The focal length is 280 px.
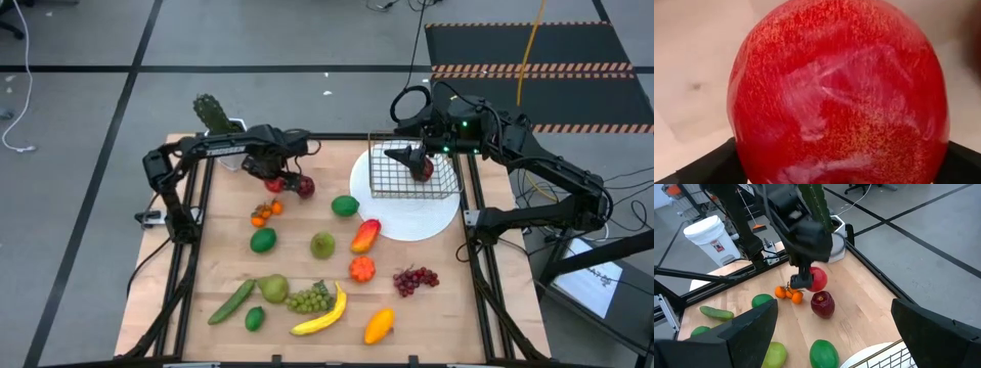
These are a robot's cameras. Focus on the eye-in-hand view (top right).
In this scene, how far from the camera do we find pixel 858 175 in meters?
0.075

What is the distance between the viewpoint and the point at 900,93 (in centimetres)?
7.4

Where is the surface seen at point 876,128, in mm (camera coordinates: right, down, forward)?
(15, 9, 72)

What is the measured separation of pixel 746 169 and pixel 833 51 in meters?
0.045

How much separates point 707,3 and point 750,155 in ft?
0.376

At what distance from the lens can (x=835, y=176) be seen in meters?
0.075

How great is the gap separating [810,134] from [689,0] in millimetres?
131

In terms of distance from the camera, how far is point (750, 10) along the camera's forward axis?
0.527 ft

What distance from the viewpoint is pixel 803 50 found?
2.95 inches

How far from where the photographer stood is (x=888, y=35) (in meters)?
0.076

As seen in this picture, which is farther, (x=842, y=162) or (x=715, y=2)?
(x=715, y=2)

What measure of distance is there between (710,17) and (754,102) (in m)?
0.108

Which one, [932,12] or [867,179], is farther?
[932,12]

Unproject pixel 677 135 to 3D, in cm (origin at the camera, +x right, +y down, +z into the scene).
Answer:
(-9.8, 3.0, 19.2)

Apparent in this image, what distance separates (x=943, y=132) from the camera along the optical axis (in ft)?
0.275

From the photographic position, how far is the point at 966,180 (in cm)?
8.1

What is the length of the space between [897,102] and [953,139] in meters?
0.128

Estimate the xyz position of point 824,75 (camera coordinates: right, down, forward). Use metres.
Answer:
(0.002, -0.004, 0.072)

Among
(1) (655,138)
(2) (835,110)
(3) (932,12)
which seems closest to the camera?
(2) (835,110)

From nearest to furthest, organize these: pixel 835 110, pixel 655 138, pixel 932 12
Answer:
pixel 835 110, pixel 932 12, pixel 655 138

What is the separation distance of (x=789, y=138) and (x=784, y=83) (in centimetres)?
1.5

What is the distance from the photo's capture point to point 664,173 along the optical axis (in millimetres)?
204
